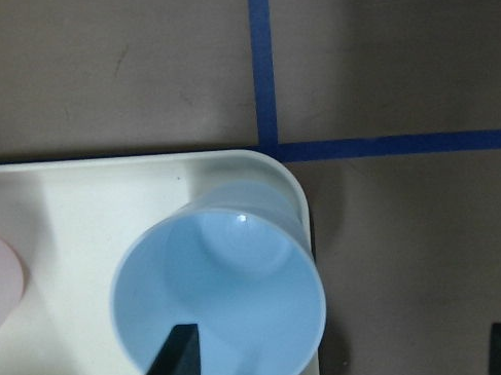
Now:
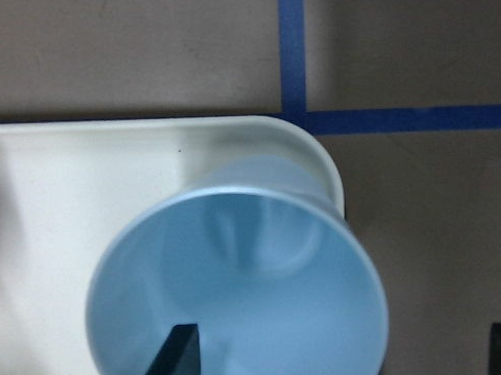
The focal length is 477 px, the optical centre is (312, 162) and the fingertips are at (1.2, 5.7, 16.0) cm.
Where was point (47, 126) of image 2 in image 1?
[74, 163]
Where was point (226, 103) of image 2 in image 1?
[214, 139]
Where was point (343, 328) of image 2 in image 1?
[303, 313]
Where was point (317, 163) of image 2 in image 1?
[288, 186]
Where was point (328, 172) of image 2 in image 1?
[296, 193]
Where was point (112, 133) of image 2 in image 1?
[125, 166]
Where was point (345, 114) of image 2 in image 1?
[309, 145]
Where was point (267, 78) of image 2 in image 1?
[246, 119]
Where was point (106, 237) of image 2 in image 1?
[122, 249]
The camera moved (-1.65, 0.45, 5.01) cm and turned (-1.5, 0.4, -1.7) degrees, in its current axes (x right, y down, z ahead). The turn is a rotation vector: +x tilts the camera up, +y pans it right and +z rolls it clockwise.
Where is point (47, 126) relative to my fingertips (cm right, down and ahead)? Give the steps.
Same point in image 1: (74, 163)
Lens distortion: small
With the camera's turn undone = (74, 163) rotated by (1.5, -0.4, 1.7) degrees = (70, 143)
Disparity in x = 70 - 47 = 23 px
Pixels from centre = 70 - 312 = -242 px
Depth = (focal length · move right - pixels from centre · move ahead) / disparity = (477 · (-1.65) - (-242) · 5.01) / 23 = (-787.05 - (-1212.42)) / 23 = 425.37 / 23 = 18.5 cm
Right of the camera = (x - centre x) · depth / focal length = (47 - 312) · 18.5 / 477 = -10.3 cm
Down from the camera = (y - centre y) · depth / focal length = (126 - 162) · 18.5 / 477 = -1.4 cm
From the fingertips = (right, down, depth) - fingertips = (-10.3, -1.4, 18.5) - (1.2, 5.7, 16.0) = (-11.5, -7.1, 2.5) cm
Is that point where the fingertips would close? no
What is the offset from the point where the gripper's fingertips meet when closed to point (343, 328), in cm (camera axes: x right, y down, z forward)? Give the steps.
Same point in image 1: (303, 313)
Lens distortion: small
With the camera's turn undone = (303, 313) rotated by (1.5, -0.4, 1.7) degrees = (295, 299)
Disparity in x = 295 - 343 = -48 px
Pixels from centre = 295 - 312 = -17 px
Depth = (focal length · move right - pixels from centre · move ahead) / disparity = (477 · (-1.65) - (-17) · 5.01) / (-48) = (-787.05 - (-85.17)) / (-48) = -701.88 / (-48) = 14.6 cm
Right of the camera = (x - centre x) · depth / focal length = (343 - 312) · 14.6 / 477 = 0.9 cm
Down from the camera = (y - centre y) · depth / focal length = (328 - 162) · 14.6 / 477 = 5.1 cm
From the fingertips = (right, down, depth) - fingertips = (0.9, 5.1, 14.6) - (1.2, 5.7, 16.0) = (-0.3, -0.6, -1.4) cm
Is that point where the fingertips would close? yes
